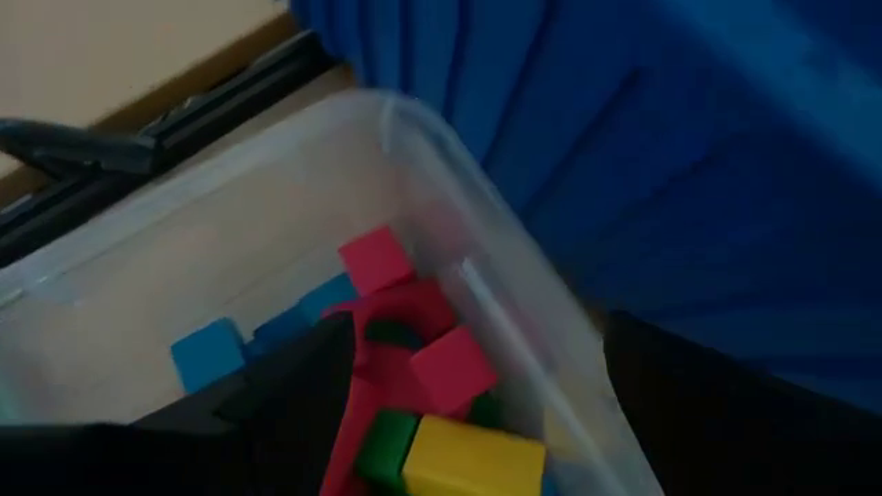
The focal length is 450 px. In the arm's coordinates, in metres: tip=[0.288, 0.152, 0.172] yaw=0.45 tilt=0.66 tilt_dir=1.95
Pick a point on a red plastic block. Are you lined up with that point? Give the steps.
Red plastic block: at (375, 255)
Going straight down, the gripper lands at: (454, 360)
Offset right in the image ≈ -0.039 m
Offset up in the image ≈ 0.052 m
Image right, in the arm's axes = (cos(yaw), sin(yaw)) = (cos(0.45), sin(0.45)) = (0.900, 0.435)
Image up, in the arm's axes = (-sin(yaw), cos(yaw)) = (-0.435, 0.900)
Move = offset right * image right + offset up * image up = -0.039 * (0.900, 0.435) + 0.052 * (-0.435, 0.900) = (-0.058, 0.030) m
New position = tip + move = (0.288, 0.152) + (-0.058, 0.030) = (0.230, 0.182) m
Length of the move = sqrt((-0.058)^2 + 0.030^2) = 0.065 m
Lined up (within 0.02 m)? 0.065 >= 0.02, so no
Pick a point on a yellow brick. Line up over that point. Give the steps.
Yellow brick: at (470, 460)
Going straight down, the gripper lands at: (454, 360)
Offset right in the image ≈ 0.007 m
Offset up in the image ≈ -0.043 m
Image right, in the arm's axes = (cos(yaw), sin(yaw)) = (cos(0.45), sin(0.45)) = (0.900, 0.435)
Image up, in the arm's axes = (-sin(yaw), cos(yaw)) = (-0.435, 0.900)
Move = offset right * image right + offset up * image up = 0.007 * (0.900, 0.435) + (-0.043) * (-0.435, 0.900) = (0.025, -0.036) m
New position = tip + move = (0.288, 0.152) + (0.025, -0.036) = (0.313, 0.116) m
Length of the move = sqrt(0.025^2 + (-0.036)^2) = 0.044 m
Lined up to begin with (within 0.02 m)? 0.044 >= 0.02, so no
